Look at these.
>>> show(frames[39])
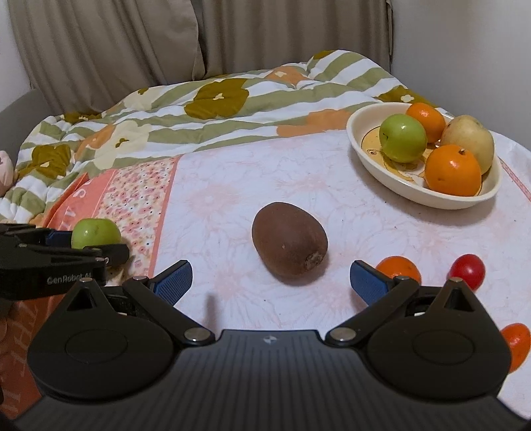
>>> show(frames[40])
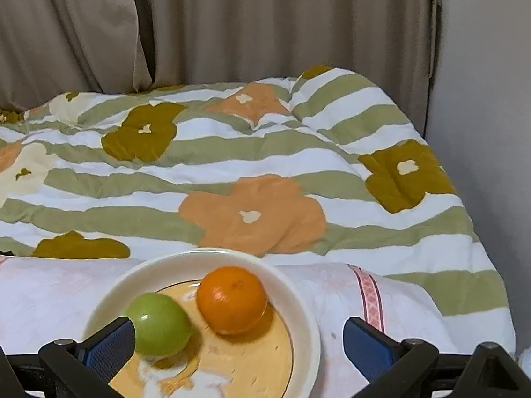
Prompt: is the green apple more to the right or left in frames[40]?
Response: Left.

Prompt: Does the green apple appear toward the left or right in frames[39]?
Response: Right.

